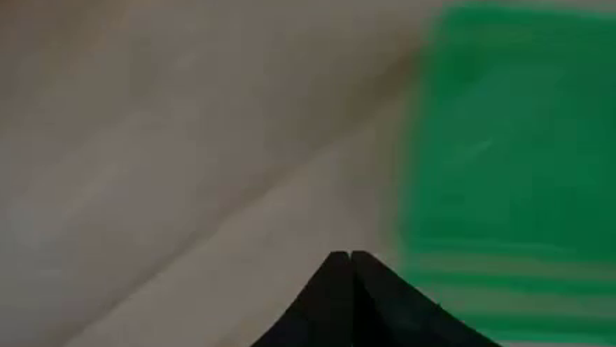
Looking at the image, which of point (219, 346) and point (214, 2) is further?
point (219, 346)

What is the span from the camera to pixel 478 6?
187 millimetres

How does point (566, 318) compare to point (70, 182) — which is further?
point (566, 318)

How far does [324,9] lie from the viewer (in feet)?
0.61

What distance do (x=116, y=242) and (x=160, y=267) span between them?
0.93 inches

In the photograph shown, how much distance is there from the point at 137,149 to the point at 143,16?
0.06 meters

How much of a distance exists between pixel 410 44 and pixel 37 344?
236 mm

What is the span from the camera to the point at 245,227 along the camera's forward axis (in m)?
0.21

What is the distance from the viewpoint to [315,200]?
210mm

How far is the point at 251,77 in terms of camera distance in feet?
0.63

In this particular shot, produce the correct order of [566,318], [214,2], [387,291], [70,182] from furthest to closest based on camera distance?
1. [566,318]
2. [70,182]
3. [214,2]
4. [387,291]

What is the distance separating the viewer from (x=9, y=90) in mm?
192

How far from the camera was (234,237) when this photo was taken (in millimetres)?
215

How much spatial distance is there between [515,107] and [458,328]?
0.512 ft

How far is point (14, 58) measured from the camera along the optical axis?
189mm

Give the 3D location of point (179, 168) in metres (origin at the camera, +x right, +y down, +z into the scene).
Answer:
(-0.058, -0.002, 0.204)

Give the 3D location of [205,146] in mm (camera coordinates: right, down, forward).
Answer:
(-45, -12, 202)

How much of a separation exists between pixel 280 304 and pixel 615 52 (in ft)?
0.62

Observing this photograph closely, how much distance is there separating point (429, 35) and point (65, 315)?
0.22 meters

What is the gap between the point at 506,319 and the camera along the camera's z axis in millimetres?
229

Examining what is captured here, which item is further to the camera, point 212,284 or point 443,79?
point 212,284

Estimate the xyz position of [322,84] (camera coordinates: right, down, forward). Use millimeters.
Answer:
(6, -38, 195)

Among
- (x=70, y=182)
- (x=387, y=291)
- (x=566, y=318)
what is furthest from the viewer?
(x=566, y=318)
